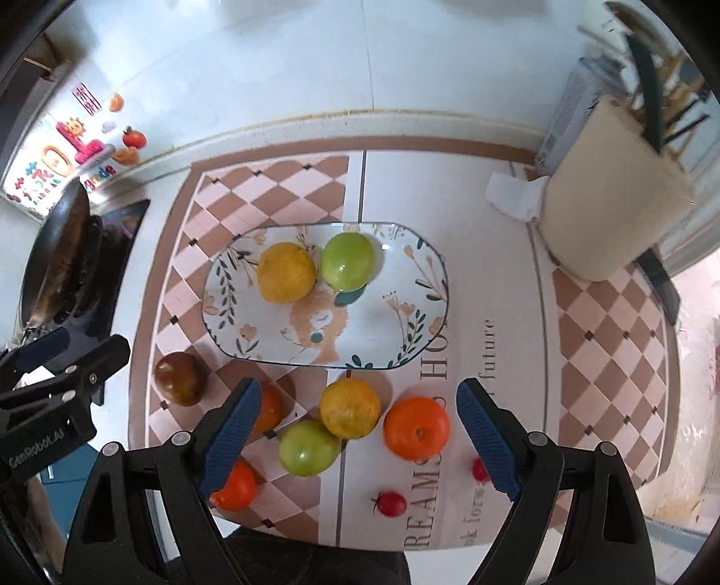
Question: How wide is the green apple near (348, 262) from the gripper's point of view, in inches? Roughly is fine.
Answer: 2 in

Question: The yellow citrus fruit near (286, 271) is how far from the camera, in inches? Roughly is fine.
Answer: 10 in

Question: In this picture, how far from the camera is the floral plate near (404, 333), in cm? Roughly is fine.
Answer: 28 cm

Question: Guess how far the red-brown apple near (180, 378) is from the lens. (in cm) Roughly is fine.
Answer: 25 cm

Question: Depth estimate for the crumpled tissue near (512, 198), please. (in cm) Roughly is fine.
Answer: 31 cm

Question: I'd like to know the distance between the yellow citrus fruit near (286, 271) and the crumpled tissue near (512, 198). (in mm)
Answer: 299 mm

